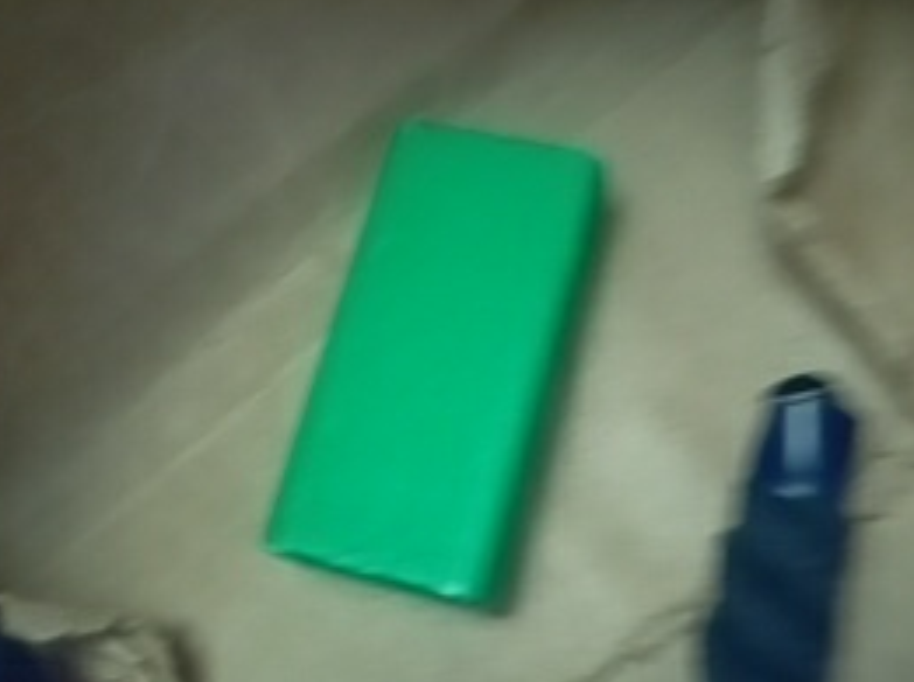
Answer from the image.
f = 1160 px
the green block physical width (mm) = 29
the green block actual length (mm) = 59
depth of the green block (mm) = 147
